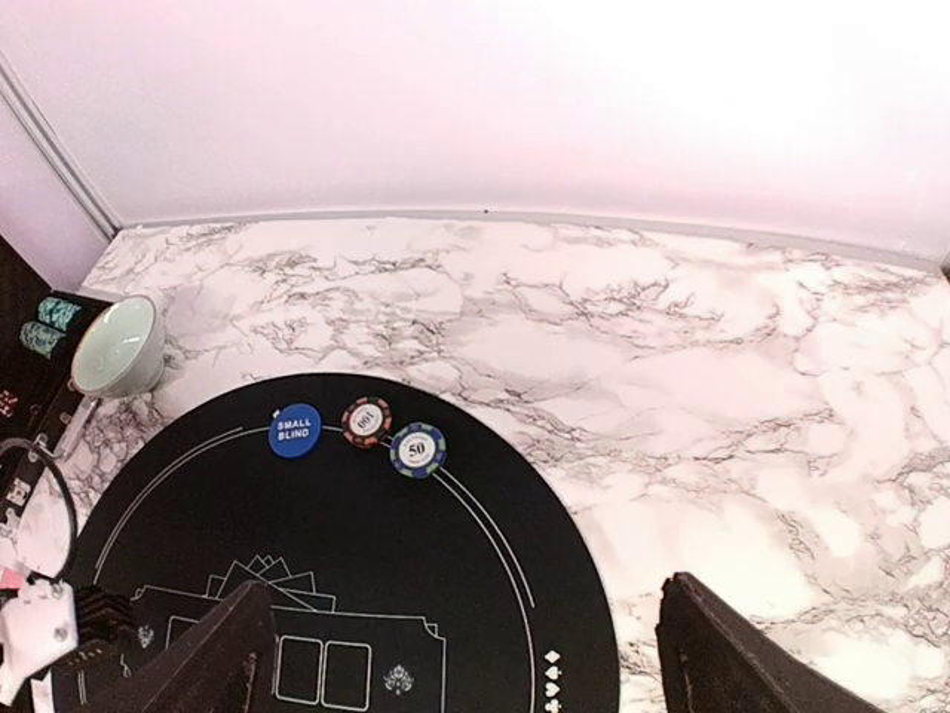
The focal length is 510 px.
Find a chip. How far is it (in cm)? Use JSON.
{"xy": [417, 452], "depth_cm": 35.4}
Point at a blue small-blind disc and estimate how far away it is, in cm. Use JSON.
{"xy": [294, 430], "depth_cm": 40.2}
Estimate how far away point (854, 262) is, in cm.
39.2
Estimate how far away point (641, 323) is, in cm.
40.3
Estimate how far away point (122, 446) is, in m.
0.435
